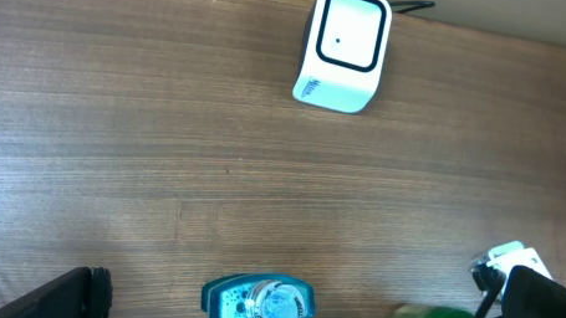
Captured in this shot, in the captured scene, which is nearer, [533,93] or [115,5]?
[115,5]

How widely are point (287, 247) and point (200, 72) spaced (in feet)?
0.725

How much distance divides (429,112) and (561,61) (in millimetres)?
288

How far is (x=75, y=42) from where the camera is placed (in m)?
0.442

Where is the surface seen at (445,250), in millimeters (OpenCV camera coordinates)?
(195, 109, 475)

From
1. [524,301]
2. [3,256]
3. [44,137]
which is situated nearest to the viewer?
[524,301]

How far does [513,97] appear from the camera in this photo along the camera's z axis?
573mm

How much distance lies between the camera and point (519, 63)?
59.6 cm

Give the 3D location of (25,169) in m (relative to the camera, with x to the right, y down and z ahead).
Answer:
(-0.245, 0.010, 0.395)

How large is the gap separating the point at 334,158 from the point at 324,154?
0.042 ft

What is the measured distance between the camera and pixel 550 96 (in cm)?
59.3

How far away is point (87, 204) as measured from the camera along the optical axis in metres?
0.399

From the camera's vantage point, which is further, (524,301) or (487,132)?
(487,132)

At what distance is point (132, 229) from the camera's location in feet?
1.319

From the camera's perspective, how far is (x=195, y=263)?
40.6 cm

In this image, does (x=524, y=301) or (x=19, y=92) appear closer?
(x=524, y=301)

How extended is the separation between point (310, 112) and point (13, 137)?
309 millimetres

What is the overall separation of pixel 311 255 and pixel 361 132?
0.162m

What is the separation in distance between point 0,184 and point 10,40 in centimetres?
15.4

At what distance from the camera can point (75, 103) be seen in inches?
16.67

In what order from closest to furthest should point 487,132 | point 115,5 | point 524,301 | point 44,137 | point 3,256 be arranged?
point 524,301, point 3,256, point 44,137, point 115,5, point 487,132

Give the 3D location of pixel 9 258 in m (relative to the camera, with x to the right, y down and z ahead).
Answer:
(-0.243, 0.089, 0.371)

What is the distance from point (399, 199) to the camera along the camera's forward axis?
481 millimetres
